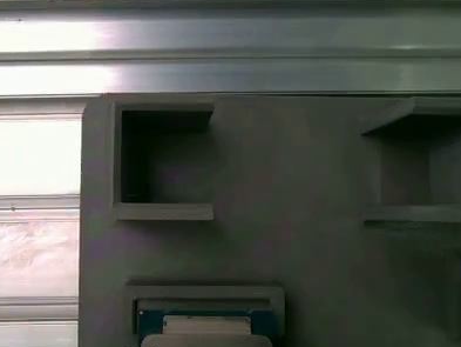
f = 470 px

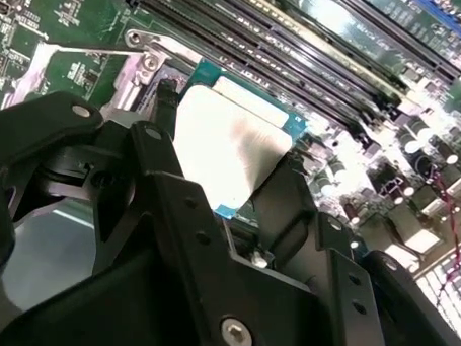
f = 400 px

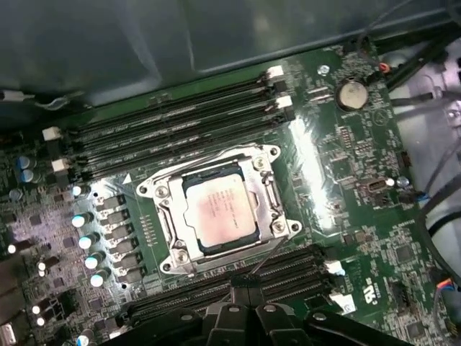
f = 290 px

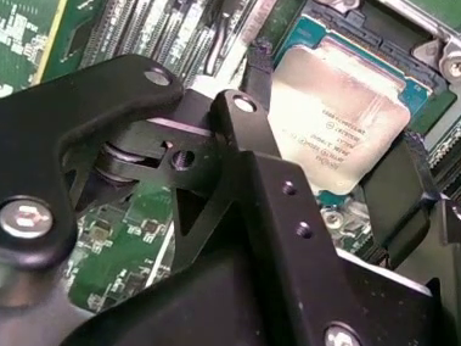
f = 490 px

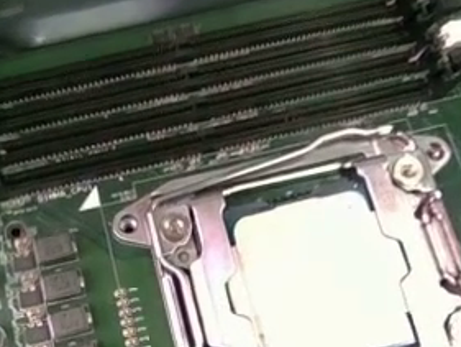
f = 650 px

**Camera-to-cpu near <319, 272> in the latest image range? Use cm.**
Maybe 18.1 centimeters.

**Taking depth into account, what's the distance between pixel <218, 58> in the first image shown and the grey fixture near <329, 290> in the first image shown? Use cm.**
Roughly 10.2 centimeters.

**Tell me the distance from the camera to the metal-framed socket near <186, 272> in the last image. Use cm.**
The camera is 18.1 centimeters from the metal-framed socket near <186, 272> in the last image.

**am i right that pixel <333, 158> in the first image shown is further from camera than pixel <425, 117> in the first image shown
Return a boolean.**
true

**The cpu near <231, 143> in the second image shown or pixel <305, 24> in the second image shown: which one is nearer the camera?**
Going with the cpu near <231, 143> in the second image shown.

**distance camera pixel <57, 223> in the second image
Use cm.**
Looks like 23.8 centimeters.

